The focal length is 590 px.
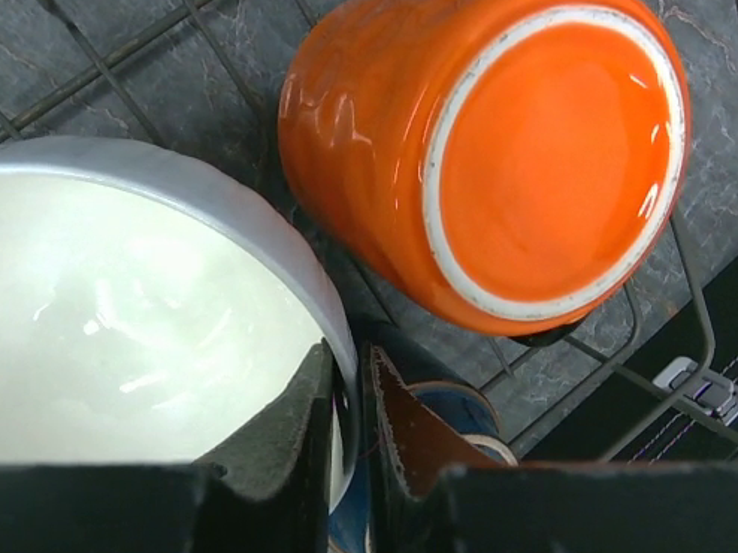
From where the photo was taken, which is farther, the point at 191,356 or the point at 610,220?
the point at 191,356

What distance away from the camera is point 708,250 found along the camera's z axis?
1.081ft

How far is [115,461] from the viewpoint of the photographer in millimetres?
176

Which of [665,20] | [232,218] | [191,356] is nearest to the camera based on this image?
[232,218]

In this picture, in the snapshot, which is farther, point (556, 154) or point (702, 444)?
point (702, 444)

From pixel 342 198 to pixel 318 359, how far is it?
3.9 cm

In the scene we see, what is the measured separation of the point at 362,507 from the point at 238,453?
0.09 metres

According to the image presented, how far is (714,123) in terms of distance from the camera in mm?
299

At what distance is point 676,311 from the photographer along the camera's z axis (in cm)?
33.4

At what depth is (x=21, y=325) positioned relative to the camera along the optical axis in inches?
6.44

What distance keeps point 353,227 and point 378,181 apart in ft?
0.07

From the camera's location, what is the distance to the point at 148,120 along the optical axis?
191 millimetres

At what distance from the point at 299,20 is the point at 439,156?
0.370 ft

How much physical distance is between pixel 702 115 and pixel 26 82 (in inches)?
11.72

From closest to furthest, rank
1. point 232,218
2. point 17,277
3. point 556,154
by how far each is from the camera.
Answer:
point 232,218 < point 556,154 < point 17,277

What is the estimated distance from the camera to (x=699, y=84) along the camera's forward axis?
28.6cm

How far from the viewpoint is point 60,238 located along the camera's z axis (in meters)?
0.16

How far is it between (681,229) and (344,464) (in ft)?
0.82

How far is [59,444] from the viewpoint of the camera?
0.556ft

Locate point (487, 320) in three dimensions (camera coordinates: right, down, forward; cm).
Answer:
(2.8, 1.0, 13.9)

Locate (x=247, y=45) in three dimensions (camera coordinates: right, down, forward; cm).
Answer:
(-4.1, -7.8, 19.6)

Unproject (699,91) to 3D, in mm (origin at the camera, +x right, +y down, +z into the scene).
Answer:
(162, -91, 288)

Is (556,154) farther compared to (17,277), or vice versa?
(17,277)
